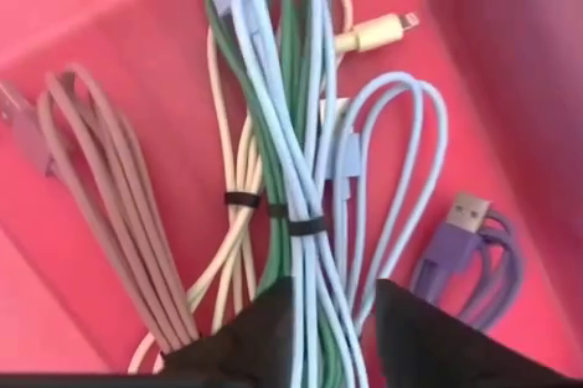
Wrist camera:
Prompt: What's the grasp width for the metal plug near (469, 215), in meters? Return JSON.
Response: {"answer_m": 0.012}

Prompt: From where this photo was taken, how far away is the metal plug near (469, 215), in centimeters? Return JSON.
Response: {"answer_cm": 14.5}

